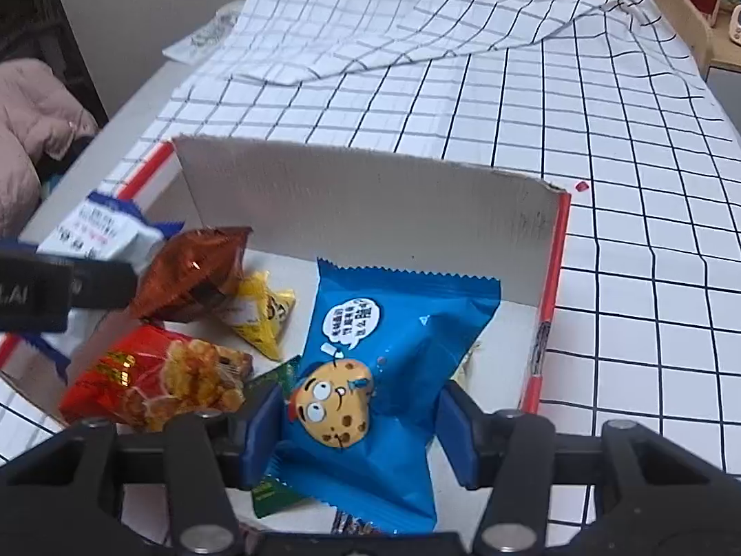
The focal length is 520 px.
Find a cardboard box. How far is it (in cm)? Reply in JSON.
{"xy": [342, 204], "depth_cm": 34.4}
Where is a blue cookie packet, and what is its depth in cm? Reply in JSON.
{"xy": [388, 338], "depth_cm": 13.4}
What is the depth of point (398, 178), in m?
0.313
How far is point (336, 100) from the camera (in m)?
0.556
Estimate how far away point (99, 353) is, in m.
0.310
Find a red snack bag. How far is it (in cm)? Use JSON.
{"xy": [193, 273], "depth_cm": 30.0}
